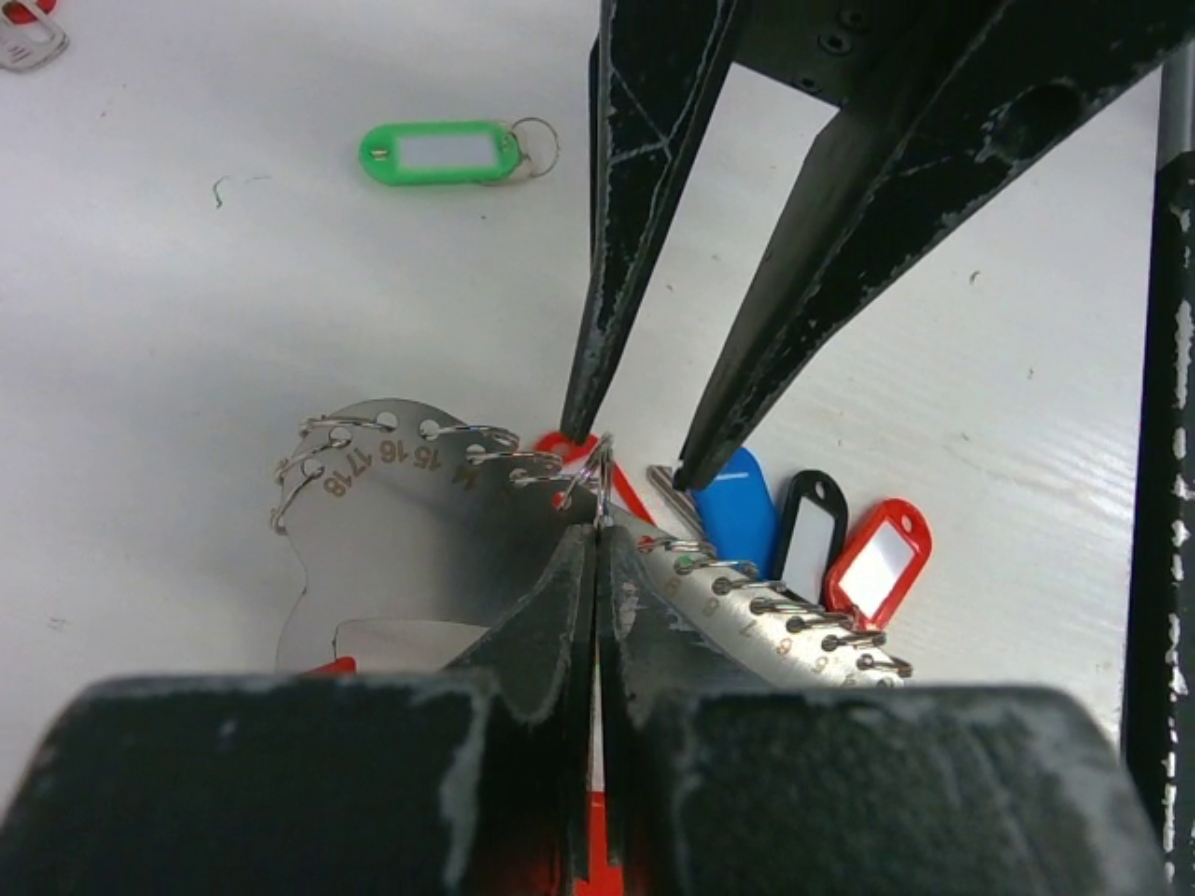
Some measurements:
(1) Looking at this picture, how long is the green tag near column 421, row 150?
Solution: roughly 4.9cm
(2) Please tell me the depth of the green tag near column 421, row 150 as seen from the camera.
Solution: roughly 22.4cm
(3) What's the depth of the blue tag near column 736, row 508 in this frame?
Solution: roughly 20.6cm
(4) Please give distance of the blue tag near column 736, row 508 from the green tag near column 421, row 150.
Solution: roughly 14.5cm
